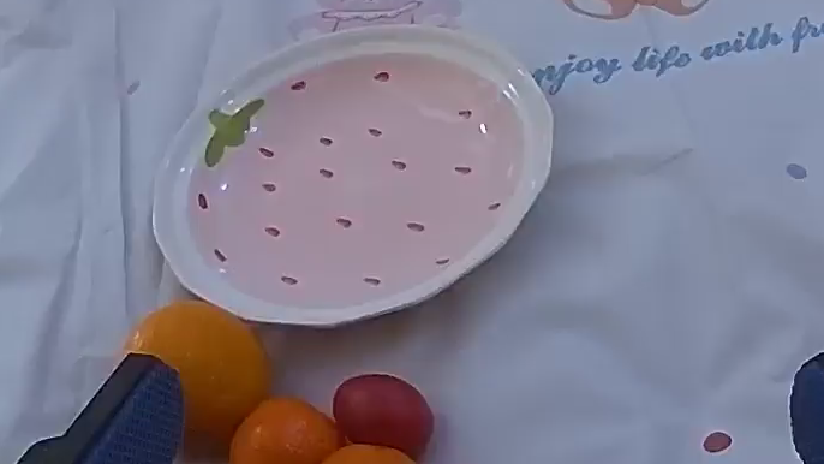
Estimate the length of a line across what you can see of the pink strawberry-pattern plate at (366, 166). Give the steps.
True size ~ 19.8 cm
Opposite edges: (153, 221), (552, 128)
Apparent size = sqrt((552 - 153)**2 + (221 - 128)**2) = 410 px
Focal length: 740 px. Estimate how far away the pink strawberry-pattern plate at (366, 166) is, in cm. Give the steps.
Distance from the camera = focal length * true size / apparent size = 740 * 19.8 / 410 = 35.7 cm
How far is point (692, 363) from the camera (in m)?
0.267
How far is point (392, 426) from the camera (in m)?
0.251
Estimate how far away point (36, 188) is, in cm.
36.0
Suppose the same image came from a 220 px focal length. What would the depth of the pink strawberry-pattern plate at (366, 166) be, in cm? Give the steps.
Distance from the camera = focal length * true size / apparent size = 220 * 19.8 / 410 = 10.6 cm
